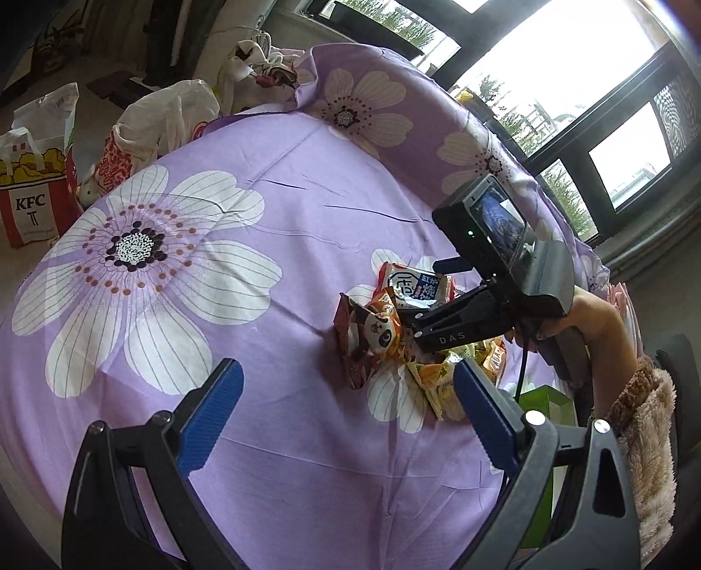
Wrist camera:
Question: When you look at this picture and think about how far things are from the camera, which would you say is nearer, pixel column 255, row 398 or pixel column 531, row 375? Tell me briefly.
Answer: Pixel column 255, row 398, by the look of it.

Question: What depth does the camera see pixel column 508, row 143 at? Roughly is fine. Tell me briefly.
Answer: Approximately 101cm.

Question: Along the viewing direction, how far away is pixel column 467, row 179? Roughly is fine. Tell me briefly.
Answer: 51cm or so.

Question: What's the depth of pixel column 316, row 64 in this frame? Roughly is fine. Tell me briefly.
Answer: 42cm or so.

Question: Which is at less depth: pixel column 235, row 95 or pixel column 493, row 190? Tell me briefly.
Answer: Pixel column 493, row 190, by the look of it.

